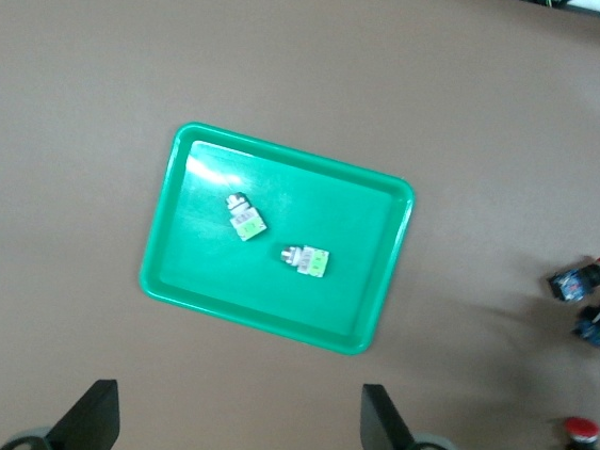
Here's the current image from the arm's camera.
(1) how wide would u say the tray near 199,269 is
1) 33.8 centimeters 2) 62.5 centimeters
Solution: 1) 33.8 centimeters
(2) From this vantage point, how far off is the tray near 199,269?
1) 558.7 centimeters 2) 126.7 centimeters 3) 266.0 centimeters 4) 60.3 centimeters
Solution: 4) 60.3 centimeters
